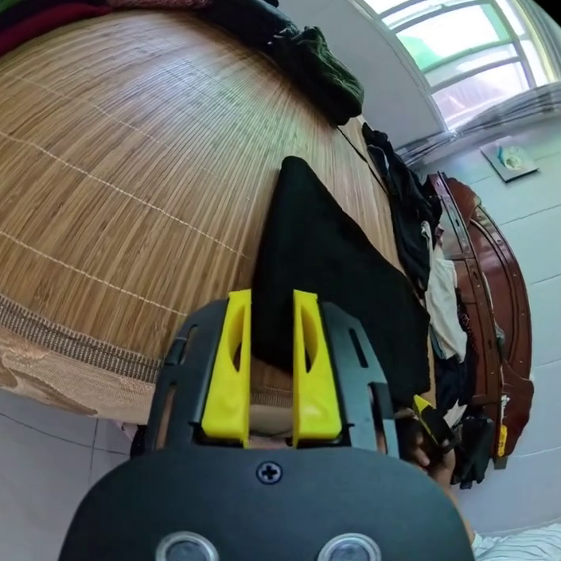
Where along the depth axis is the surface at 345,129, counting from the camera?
72.3 cm
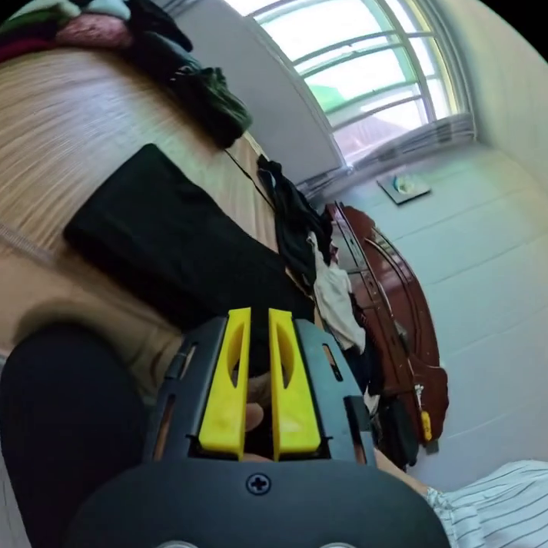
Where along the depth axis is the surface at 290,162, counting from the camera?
247.6 cm
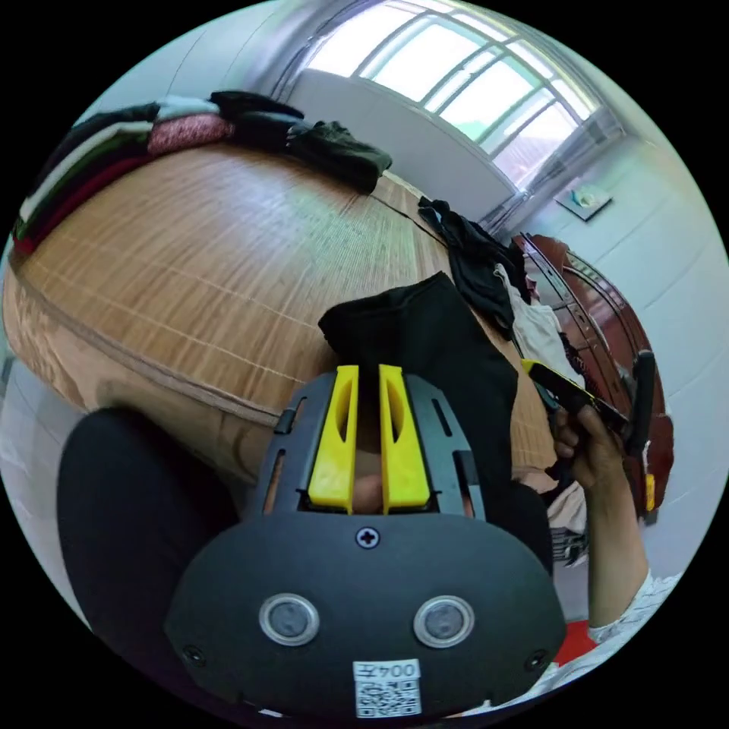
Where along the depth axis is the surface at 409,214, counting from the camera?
67.6 cm
